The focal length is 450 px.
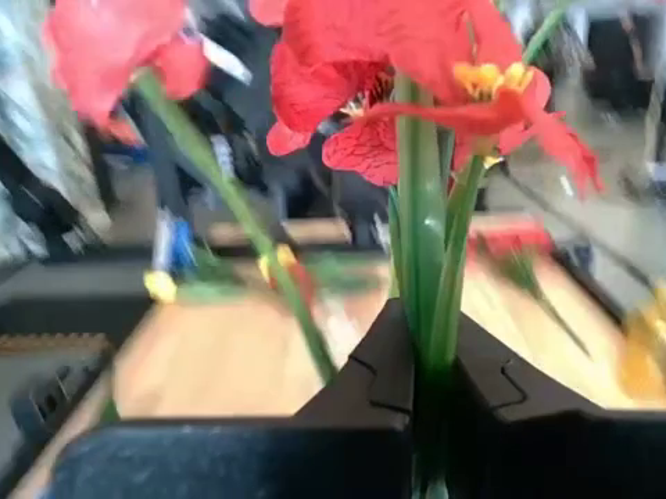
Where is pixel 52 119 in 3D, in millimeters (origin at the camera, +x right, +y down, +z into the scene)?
(-1931, -897, 3226)

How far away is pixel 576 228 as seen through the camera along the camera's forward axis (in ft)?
10.566

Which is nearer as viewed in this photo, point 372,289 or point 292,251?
point 372,289

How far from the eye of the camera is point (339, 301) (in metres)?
0.748

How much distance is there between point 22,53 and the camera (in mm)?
2953

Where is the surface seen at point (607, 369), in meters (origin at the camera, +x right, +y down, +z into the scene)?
(0.348, 0.152, 0.545)

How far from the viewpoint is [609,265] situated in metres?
2.647

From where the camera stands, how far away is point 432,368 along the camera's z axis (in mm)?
82

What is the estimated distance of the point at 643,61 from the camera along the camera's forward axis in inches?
149.40

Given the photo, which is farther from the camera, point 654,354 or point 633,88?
point 633,88

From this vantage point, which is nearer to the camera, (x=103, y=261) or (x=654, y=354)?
(x=654, y=354)

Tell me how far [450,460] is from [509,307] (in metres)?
0.672

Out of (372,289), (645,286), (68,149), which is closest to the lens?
(372,289)

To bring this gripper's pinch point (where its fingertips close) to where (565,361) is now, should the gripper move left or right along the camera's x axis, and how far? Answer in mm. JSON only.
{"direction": "right", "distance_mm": 286}

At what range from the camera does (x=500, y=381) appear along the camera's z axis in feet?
0.211

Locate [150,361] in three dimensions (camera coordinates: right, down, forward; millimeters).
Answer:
(-248, 153, 635)

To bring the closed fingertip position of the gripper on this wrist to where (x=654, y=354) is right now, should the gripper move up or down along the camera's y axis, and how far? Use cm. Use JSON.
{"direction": "down", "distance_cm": 10.0}

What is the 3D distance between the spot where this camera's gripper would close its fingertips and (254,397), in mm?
486

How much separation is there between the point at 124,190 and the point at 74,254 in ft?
12.389

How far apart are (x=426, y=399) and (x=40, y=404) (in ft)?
1.920

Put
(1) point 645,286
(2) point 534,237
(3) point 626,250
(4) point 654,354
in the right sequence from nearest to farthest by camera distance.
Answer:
(4) point 654,354
(2) point 534,237
(1) point 645,286
(3) point 626,250

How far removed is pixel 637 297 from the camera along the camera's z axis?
7.458 ft

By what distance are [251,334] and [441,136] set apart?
63.1 centimetres

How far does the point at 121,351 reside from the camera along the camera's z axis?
0.661 metres

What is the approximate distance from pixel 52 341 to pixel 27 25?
318.1 centimetres

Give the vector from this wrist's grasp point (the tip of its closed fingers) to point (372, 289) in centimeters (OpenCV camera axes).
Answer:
(5.2, 5.0, 67.4)

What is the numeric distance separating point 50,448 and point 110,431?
23.02 inches
